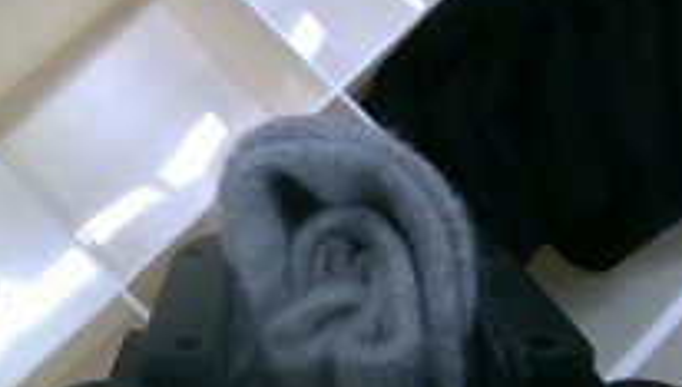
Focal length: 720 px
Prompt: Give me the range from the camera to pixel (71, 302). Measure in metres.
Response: 0.169 metres

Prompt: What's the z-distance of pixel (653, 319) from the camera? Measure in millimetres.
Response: 117 millimetres

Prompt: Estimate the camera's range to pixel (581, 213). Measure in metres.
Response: 0.128 metres

